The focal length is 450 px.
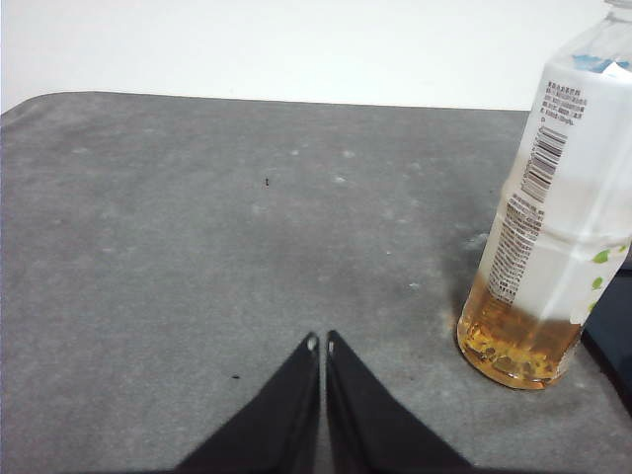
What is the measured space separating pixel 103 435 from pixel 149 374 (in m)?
0.04

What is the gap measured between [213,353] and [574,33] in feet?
2.29

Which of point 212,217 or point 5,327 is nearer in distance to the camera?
point 5,327

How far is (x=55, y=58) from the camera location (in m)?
0.64

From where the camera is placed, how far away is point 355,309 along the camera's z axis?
12.07 inches

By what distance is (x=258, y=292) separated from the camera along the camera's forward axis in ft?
1.03

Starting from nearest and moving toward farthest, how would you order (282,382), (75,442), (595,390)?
(282,382) → (75,442) → (595,390)

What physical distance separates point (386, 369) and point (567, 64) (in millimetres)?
180

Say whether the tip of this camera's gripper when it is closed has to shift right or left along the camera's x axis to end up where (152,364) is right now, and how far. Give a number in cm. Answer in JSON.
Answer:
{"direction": "left", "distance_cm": 9.9}

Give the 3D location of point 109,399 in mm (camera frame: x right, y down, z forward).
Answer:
(-113, 85, 237)

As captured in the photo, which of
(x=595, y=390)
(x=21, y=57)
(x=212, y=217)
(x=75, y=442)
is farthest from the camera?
(x=21, y=57)

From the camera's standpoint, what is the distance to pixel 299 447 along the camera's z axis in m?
0.09

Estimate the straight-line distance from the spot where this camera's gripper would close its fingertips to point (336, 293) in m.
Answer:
0.20

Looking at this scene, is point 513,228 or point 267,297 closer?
point 513,228

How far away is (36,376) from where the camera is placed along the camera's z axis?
0.805ft

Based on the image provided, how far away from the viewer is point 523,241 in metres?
0.21

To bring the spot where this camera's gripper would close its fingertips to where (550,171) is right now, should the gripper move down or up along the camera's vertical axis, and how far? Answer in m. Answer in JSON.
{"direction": "up", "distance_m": 0.058}

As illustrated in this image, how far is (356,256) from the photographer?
1.180 feet

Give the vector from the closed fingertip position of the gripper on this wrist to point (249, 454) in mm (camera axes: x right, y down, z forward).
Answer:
(-12, 4, -54)

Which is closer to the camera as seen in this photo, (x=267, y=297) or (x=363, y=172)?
(x=267, y=297)

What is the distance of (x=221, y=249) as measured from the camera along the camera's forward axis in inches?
13.97

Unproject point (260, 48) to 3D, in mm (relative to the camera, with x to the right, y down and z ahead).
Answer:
(-91, -272, 648)

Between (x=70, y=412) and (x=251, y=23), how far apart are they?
1.828 ft

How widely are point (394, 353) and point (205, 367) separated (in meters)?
0.11

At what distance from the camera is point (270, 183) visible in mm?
457

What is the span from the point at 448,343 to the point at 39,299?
0.875 ft

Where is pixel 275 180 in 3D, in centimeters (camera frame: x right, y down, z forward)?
(-5.0, -5.9, 46.2)
